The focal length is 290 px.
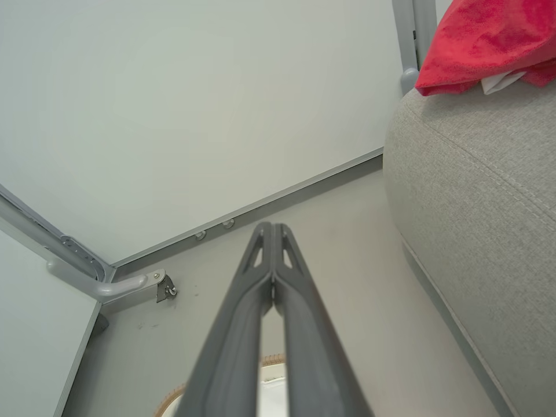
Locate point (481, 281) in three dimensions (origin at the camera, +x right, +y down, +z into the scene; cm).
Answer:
(17.9, 6.5, 25.4)

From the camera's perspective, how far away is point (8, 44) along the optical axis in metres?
0.470

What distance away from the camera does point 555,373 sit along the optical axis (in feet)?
0.644

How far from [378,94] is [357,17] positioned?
0.539 ft

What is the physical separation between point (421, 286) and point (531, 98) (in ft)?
1.209

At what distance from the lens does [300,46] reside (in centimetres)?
55.3

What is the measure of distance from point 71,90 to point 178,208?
0.357m

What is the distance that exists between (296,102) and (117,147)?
41.9 cm

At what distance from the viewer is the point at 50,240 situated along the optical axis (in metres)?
0.715

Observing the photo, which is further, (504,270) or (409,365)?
(409,365)

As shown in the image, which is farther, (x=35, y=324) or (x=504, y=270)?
(x=35, y=324)

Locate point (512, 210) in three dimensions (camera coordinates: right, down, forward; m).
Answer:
(0.178, 0.002, 0.219)

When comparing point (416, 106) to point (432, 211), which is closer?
point (432, 211)

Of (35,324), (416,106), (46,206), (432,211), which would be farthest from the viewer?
(46,206)

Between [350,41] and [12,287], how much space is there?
34.16 inches

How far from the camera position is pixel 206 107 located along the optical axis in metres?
0.602

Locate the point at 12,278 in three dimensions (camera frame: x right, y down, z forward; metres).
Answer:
(-0.575, 0.152, 0.565)

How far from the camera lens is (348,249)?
25.24 inches

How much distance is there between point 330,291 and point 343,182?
334 millimetres

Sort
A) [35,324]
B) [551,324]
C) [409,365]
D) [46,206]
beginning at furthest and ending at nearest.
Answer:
[46,206], [35,324], [409,365], [551,324]

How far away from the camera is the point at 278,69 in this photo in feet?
1.879

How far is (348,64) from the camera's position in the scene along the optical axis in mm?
585

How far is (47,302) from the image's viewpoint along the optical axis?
24.36 inches
